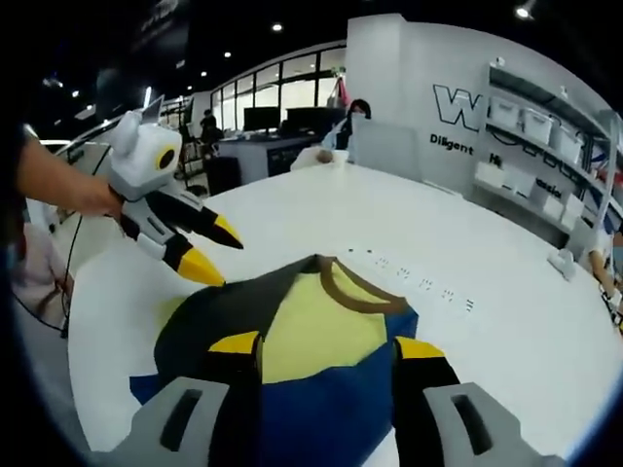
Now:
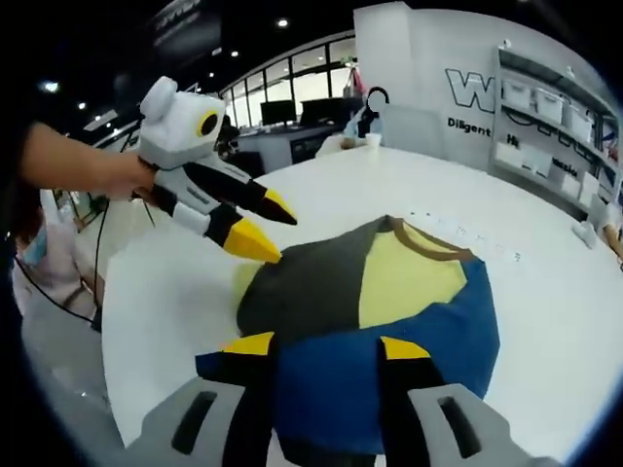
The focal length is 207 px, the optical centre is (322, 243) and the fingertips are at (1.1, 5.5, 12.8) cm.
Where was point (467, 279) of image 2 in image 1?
[387, 338]
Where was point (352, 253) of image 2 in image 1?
[267, 297]
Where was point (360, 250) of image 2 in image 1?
[276, 294]
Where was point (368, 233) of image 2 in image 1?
[289, 276]
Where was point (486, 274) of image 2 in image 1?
[414, 332]
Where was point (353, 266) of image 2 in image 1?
[265, 311]
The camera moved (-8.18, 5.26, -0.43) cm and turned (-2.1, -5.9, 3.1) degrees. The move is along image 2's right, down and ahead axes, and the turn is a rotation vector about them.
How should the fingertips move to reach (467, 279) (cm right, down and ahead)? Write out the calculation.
Match in image 1: (387, 338)
Lens distortion: too large to triangulate
Estimated depth ≈ 21.7 cm
Right of the camera ≈ 18.9 cm
Down from the camera ≈ 4.7 cm
From the fingertips = (right, down, depth) - fingertips = (18.9, 4.7, 21.7) - (1.1, 5.5, 12.8) = (17.8, -0.8, 8.9) cm
Between the fingers? no
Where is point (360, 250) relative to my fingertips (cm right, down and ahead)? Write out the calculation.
Match in image 1: (276, 294)
Lens distortion: small
Corrected for the turn = (276, 294) rotated by (2.1, 5.9, -3.1) degrees = (301, 287)
Parallax in x = 301 - 360 = -59 px
Pixels from centre = 301 - 322 = -21 px
Depth = (focal length · move right - pixels from centre · move ahead) / parallax = (207 · (-8.18) - (-21) · (-0.43)) / (-59) = (-1693.26 - 9.03) / (-59) = -1702.29 / (-59) = 28.9 cm
Right of the camera = (x - centre x) · depth / focal length = (360 - 322) · 28.9 / 207 = 5.3 cm
Down from the camera = (y - centre y) · depth / focal length = (250 - 243) · 28.9 / 207 = 1.0 cm
From the fingertips = (right, down, depth) - fingertips = (5.3, 1.0, 28.9) - (1.1, 5.5, 12.8) = (4.2, -4.5, 16.1) cm
Between the fingers? no
